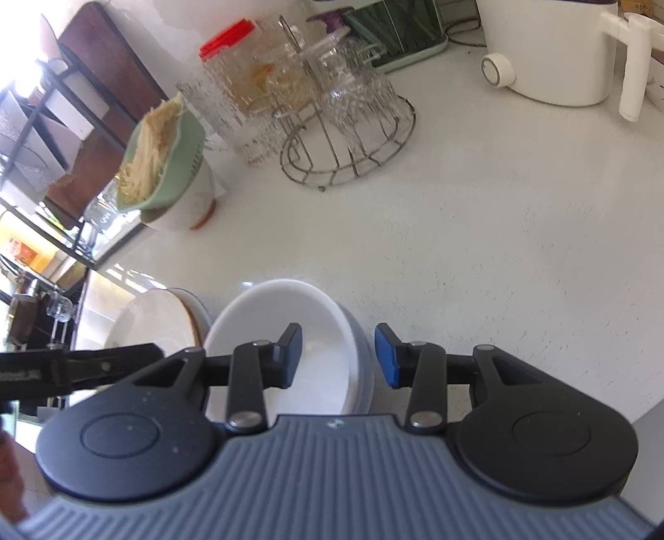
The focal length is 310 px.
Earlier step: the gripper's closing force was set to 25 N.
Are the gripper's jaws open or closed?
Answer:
The gripper's jaws are open, with a gap between the blue-tipped fingers.
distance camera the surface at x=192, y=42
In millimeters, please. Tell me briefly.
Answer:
373mm, roughly.
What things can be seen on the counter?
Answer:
The counter holds white dishes, a wire rack with clear glasses, a jar with a red lid, a light green container and a white appliance with a handle.
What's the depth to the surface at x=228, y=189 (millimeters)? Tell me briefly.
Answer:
Around 396mm.
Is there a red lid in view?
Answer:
Yes, there is a red lid on a clear container near the top of the photo.
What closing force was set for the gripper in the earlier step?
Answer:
The closing force was set to 25 N.
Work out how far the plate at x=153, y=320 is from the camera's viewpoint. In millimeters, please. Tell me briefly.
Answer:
Somewhere near 261mm.
